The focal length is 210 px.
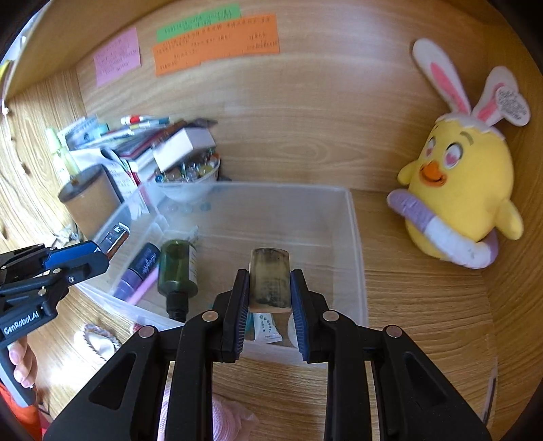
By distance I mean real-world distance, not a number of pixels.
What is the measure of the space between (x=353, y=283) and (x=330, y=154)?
21.7cm

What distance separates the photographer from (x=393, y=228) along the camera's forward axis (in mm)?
249

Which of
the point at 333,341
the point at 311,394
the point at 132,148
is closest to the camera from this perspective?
the point at 333,341

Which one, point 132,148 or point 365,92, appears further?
point 132,148

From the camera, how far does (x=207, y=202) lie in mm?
248

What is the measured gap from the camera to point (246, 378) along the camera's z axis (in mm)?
142

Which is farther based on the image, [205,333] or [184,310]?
[184,310]

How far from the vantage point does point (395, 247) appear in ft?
0.74

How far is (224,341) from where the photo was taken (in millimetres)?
65

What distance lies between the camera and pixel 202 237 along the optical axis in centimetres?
26.3

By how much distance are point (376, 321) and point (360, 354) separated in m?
0.14

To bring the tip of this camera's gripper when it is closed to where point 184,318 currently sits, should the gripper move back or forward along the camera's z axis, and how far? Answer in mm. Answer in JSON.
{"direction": "forward", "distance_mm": 34}

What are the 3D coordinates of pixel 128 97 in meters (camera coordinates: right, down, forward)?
(-0.263, -0.243, 0.278)

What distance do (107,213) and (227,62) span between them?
277mm

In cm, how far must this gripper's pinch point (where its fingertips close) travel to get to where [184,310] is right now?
9.1

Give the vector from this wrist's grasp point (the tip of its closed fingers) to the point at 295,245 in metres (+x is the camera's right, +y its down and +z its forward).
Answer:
(0.031, -0.014, 0.115)

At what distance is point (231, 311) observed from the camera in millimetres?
78

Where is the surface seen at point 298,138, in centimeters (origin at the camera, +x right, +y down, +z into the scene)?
(4.5, -12.7, 28.5)

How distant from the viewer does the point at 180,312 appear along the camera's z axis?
6.40 inches

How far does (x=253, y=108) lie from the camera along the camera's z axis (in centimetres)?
26.8

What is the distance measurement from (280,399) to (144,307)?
17.0 centimetres

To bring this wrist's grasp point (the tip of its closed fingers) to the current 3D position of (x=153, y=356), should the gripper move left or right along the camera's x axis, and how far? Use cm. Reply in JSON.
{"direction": "left", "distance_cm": 4.0}

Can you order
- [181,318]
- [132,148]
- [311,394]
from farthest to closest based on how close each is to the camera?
[132,148] → [181,318] → [311,394]

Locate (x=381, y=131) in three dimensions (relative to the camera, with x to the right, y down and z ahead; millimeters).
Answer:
(160, -132, 243)

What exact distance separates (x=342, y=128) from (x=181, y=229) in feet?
0.88

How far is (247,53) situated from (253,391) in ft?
1.24

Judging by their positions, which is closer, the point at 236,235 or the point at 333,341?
the point at 333,341
